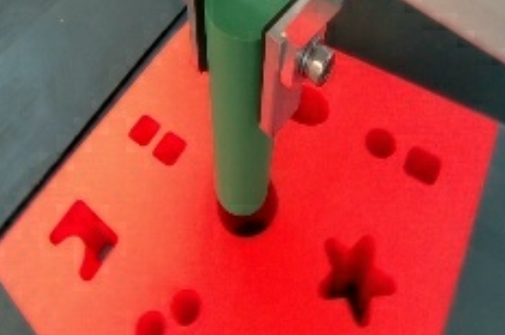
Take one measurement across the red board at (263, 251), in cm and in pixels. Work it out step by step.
Actual size ~ 23.9 cm
Endpoints: (39, 194), (450, 299)
Size in the image = sqrt((450 - 39)**2 + (299 - 194)**2) = 424 px
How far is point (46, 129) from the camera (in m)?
0.298
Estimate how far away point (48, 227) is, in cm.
20.9
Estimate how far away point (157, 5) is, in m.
0.371
